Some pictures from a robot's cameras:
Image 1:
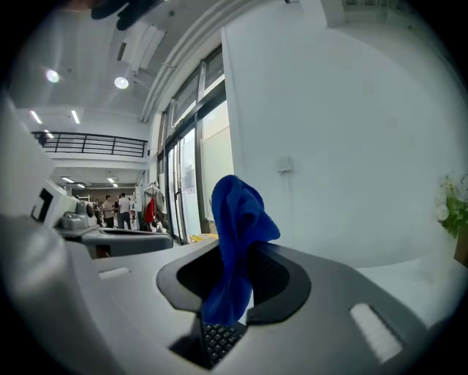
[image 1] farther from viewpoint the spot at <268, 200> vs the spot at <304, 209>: The spot at <268, 200>
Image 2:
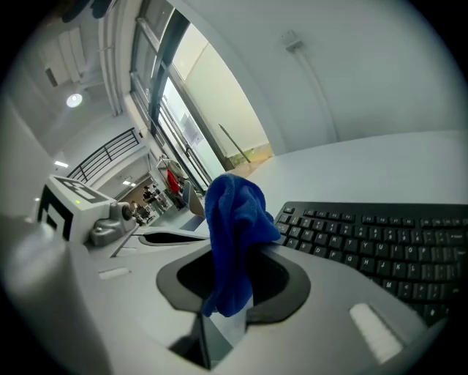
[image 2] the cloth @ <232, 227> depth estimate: 3 in
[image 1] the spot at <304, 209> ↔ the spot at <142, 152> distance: 212 in
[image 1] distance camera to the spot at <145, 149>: 145 in
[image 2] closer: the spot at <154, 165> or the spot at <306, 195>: The spot at <306, 195>
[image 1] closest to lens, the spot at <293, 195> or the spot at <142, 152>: The spot at <293, 195>
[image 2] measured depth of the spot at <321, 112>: 16 in
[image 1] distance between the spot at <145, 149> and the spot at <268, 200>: 204 in
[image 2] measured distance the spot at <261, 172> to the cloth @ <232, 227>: 17 in
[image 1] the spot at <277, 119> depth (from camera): 25 in
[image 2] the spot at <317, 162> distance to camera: 12 in
